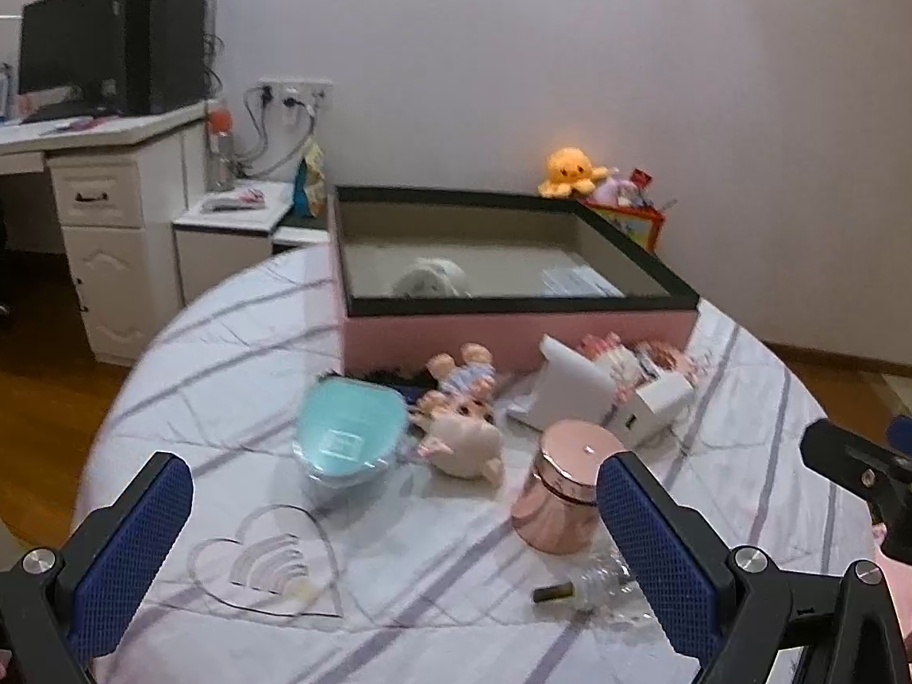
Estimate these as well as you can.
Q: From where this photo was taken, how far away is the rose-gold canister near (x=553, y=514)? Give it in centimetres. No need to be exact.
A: 20cm, roughly.
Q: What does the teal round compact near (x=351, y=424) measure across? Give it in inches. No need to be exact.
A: Somewhere near 2in.
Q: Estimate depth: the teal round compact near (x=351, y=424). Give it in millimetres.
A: Estimated at 233mm.
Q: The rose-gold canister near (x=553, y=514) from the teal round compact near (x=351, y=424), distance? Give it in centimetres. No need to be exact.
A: It's about 11cm.
